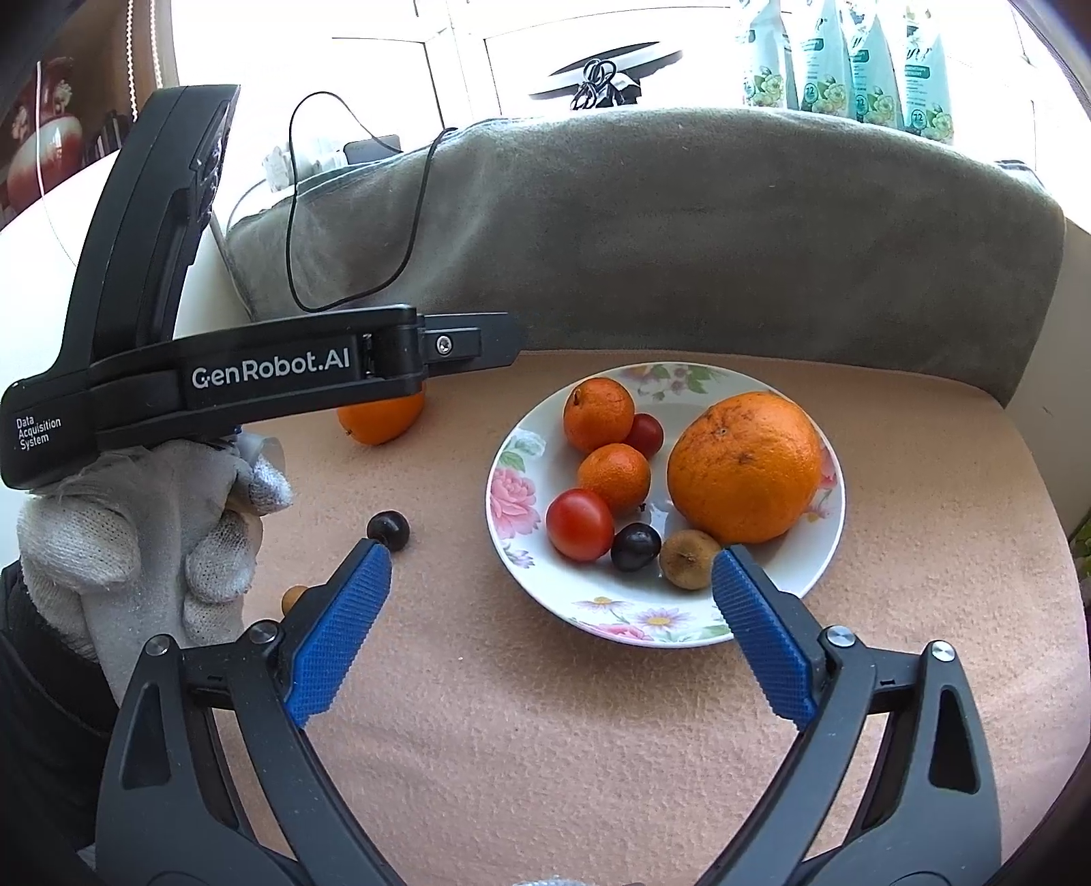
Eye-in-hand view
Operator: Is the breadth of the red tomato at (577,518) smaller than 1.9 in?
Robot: Yes
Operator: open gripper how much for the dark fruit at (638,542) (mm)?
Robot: 24
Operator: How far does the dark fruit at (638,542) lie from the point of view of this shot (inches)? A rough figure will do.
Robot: 7
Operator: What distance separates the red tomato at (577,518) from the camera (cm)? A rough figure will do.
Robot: 18
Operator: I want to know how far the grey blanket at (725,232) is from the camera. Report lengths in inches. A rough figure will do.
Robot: 9
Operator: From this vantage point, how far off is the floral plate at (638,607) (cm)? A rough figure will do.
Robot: 16
